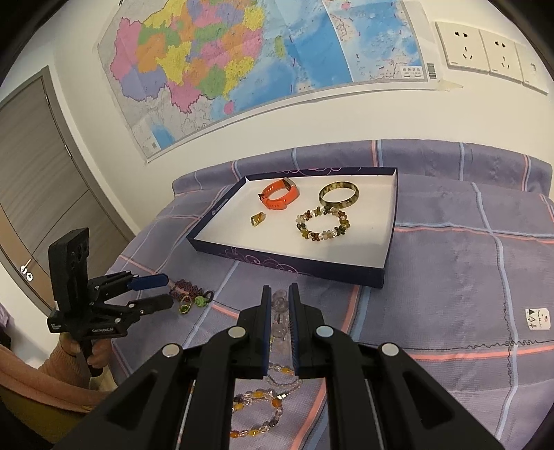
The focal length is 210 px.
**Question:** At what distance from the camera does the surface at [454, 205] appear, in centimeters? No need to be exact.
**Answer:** around 21 cm

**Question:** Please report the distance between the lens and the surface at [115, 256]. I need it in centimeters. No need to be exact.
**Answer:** around 120 cm

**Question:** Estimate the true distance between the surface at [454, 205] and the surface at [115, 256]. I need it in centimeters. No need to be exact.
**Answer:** around 173 cm

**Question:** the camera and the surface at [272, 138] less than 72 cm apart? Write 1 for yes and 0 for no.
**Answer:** 1

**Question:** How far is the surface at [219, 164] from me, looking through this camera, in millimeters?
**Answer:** around 540 mm

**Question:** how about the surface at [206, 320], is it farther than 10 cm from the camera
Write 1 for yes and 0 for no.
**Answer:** 1

